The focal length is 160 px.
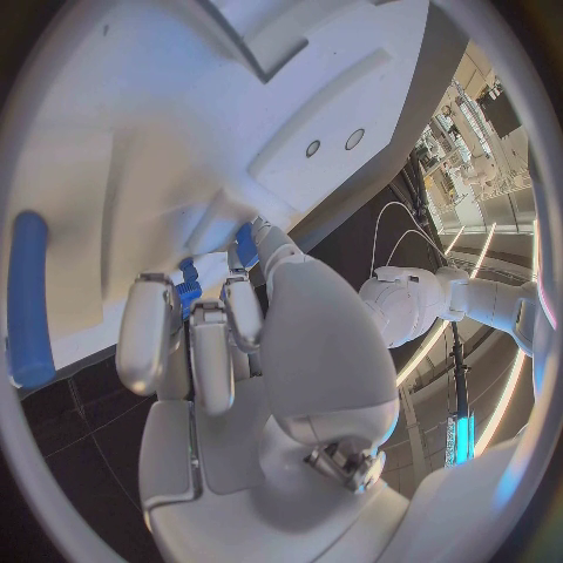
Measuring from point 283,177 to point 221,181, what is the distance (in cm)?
4.6

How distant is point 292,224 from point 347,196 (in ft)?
0.496

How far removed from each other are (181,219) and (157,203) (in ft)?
0.072

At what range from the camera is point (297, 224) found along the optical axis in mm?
242

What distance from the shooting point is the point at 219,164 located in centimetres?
7.3

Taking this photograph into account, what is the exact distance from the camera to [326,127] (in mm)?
81

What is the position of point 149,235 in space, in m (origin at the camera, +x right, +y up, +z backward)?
(-0.075, 0.022, -0.074)

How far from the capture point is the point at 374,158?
0.192 m

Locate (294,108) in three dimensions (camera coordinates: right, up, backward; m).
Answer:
(0.010, 0.077, -0.067)

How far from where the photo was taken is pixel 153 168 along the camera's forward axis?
0.160ft

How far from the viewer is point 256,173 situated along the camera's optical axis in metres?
0.089

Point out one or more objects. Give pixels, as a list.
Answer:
- blue rod [28,299]

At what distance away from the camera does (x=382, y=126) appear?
10.8 cm

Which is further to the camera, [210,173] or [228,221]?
[228,221]

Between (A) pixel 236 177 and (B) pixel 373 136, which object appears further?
(B) pixel 373 136

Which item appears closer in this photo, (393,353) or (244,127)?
(244,127)

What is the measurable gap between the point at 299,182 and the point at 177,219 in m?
0.098

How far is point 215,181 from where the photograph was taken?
81 millimetres
